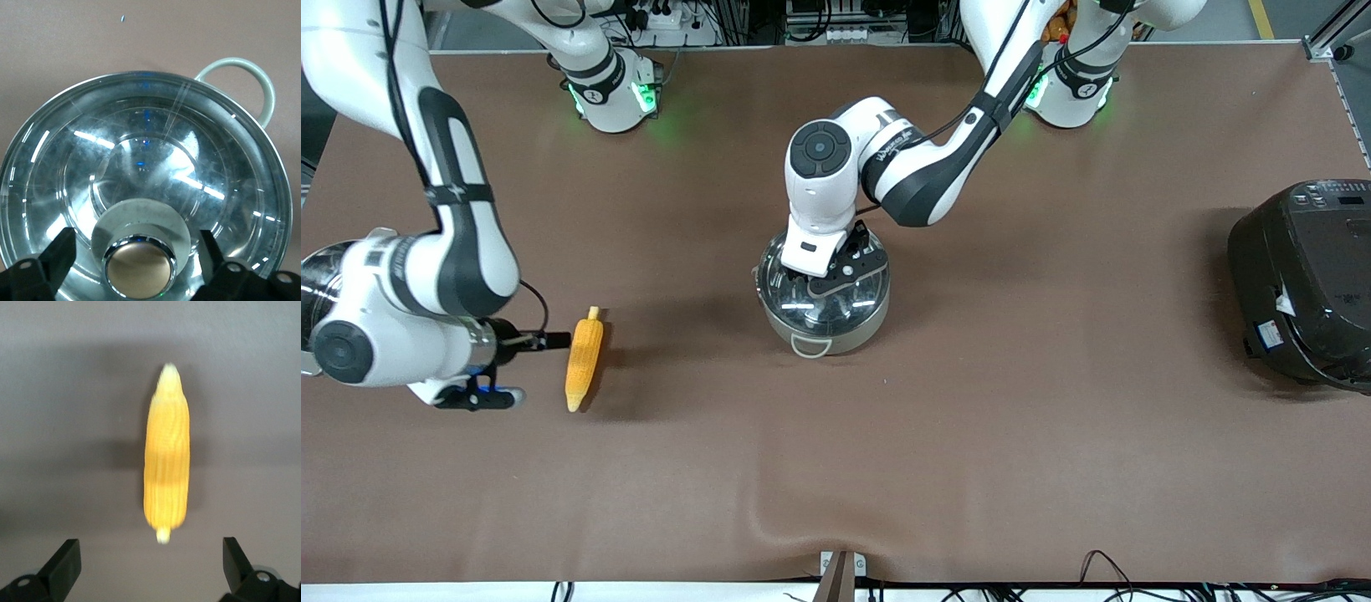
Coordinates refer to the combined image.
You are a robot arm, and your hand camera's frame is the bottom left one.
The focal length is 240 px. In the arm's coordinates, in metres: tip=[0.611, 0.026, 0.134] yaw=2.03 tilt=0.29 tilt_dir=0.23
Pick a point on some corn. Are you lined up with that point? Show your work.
Corn: pixel (167, 464)
Spot straight below the gripper: (162, 473)
Error right in the picture ≈ 0.005 m
Error up in the picture ≈ 0.010 m
Picture right, in the arm's axes = (cos(yaw), sin(yaw)) = (cos(2.03), sin(2.03)) = (-0.443, 0.896)
Picture up, in the arm's axes = (-sin(yaw), cos(yaw)) = (-0.896, -0.443)
Move = error right × picture right + error up × picture up = 0.005 × (-0.443, 0.896) + 0.010 × (-0.896, -0.443) = (-0.011, 0.000) m
Goal = tip + move = (0.611, 0.026) + (-0.011, 0.000) = (0.600, 0.026) m
Length of the move = √((-0.011)² + 0.000²) = 0.011 m
Lined up (within 0.02 m)? 0.011 < 0.02, so yes
